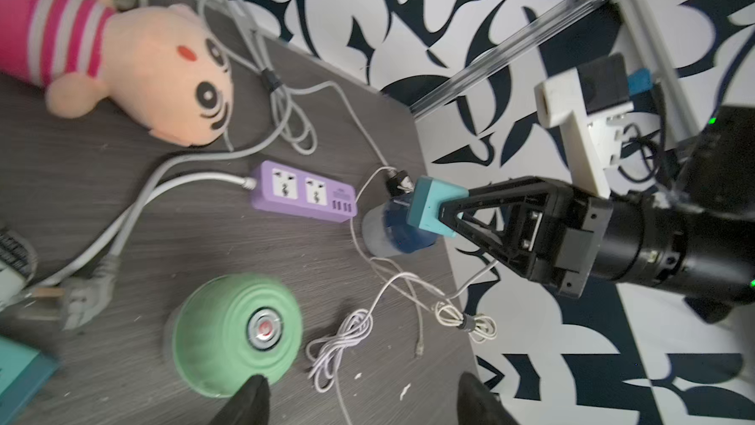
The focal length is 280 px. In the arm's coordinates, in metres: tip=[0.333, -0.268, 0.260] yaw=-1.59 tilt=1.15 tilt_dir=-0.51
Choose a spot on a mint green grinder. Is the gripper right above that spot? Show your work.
Mint green grinder: at (235, 334)
Going straight down, the gripper lands at: (157, 387)
Offset right in the image ≈ 0.009 m
Offset up in the image ≈ 0.030 m
Image right, in the arm's axes = (cos(yaw), sin(yaw)) = (cos(-1.59), sin(-1.59)) = (-0.019, -1.000)
Image up, in the arm's axes = (-sin(yaw), cos(yaw)) = (1.000, -0.019)
Move = offset right * image right + offset up * image up = 0.009 * (-0.019, -1.000) + 0.030 * (1.000, -0.019) = (0.030, -0.010) m
New position = tip + move = (0.333, -0.268) + (0.030, -0.010) = (0.363, -0.278) m
Distance to move = sqrt(0.030^2 + (-0.010)^2) = 0.032 m
Lined up (within 0.02 m)? 0.032 >= 0.02, so no
